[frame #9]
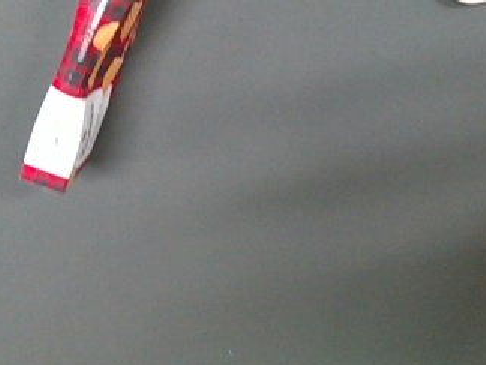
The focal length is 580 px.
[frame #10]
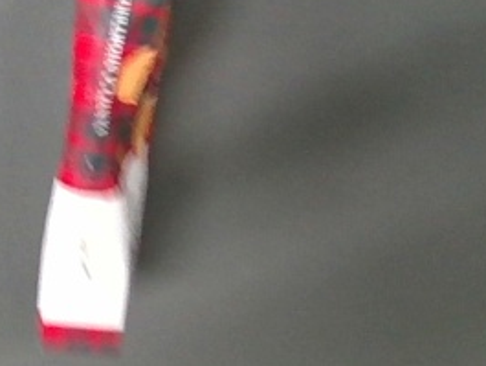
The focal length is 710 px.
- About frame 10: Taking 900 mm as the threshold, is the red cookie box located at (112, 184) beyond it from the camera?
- nope
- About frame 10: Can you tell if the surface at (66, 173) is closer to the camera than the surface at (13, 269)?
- yep
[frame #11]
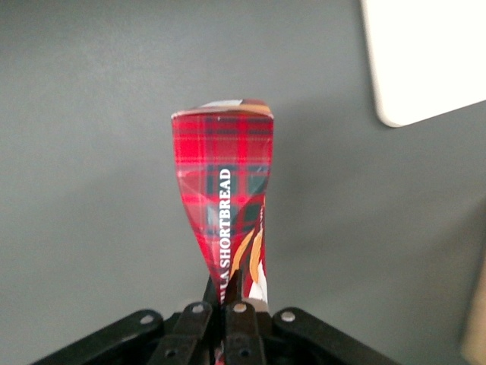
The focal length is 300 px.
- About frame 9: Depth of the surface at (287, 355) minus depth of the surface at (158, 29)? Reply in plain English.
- That's about 151 mm.
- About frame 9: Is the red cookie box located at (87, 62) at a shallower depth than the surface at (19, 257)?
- yep
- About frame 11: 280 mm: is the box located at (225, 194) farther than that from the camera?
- nope
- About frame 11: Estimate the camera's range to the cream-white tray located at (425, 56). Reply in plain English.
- That's 406 mm.
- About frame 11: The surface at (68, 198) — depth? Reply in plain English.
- It's 409 mm away.
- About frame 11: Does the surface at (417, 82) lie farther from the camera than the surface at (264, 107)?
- yep
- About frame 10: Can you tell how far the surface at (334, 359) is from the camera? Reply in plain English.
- It's about 507 mm away.
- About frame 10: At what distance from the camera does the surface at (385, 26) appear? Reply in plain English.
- 421 mm or so.
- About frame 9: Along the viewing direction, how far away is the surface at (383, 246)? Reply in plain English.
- The camera is 673 mm from the surface at (383, 246).
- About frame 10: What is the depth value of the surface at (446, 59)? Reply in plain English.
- Maybe 433 mm.
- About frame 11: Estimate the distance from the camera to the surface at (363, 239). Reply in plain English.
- I'd estimate 491 mm.
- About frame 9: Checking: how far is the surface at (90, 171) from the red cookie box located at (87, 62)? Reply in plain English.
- It's about 146 mm.
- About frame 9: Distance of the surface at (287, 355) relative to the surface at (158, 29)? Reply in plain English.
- Approximately 418 mm.
